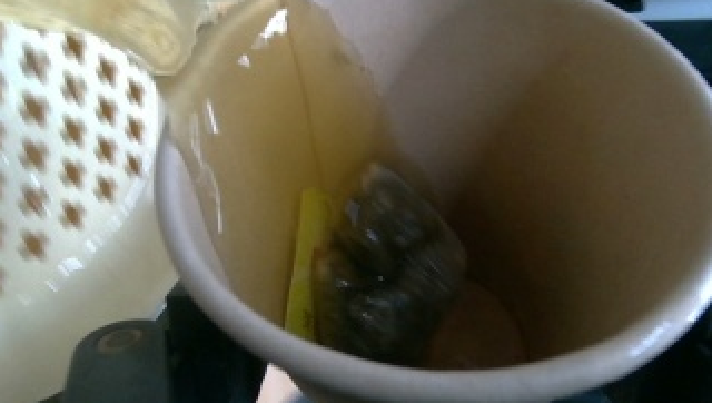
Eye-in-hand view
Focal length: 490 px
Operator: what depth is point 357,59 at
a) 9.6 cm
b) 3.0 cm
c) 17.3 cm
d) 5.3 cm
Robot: a
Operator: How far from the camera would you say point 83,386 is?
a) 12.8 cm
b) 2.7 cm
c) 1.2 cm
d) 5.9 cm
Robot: d
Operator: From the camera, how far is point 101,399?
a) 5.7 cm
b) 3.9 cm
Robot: a
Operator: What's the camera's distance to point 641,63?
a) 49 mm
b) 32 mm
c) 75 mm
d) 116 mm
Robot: c
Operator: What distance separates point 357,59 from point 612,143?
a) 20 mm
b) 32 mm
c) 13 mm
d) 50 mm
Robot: d
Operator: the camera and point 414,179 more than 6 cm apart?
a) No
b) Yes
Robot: b
